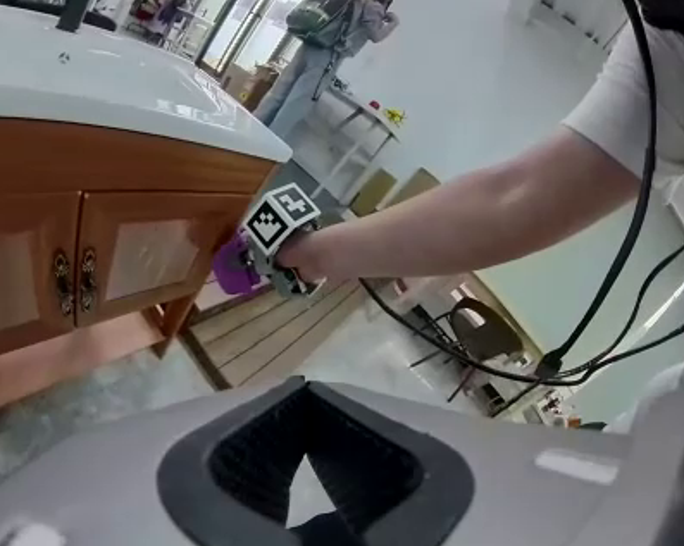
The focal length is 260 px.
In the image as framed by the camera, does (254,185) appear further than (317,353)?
No

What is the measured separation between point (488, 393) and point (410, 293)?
142.7 centimetres

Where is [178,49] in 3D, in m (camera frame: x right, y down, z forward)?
(-2.657, -3.824, 2.955)

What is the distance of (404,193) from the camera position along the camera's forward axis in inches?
92.61

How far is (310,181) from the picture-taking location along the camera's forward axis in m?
2.248

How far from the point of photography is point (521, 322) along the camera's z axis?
1.576 metres

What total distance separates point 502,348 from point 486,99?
203.3 cm

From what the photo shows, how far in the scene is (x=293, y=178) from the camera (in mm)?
1986

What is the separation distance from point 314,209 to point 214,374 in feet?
2.369

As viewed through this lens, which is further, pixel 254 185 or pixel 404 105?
pixel 404 105

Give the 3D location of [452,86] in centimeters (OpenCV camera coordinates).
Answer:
(104.3, -163.4, 196.9)

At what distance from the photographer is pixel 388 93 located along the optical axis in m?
2.162

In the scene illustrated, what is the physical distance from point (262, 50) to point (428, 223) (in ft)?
13.458

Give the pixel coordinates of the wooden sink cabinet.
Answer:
[11,274]

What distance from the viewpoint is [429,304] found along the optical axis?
2.476 m

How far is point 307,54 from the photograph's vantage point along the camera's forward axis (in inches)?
52.08

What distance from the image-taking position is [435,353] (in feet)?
6.077

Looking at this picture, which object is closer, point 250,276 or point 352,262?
point 352,262
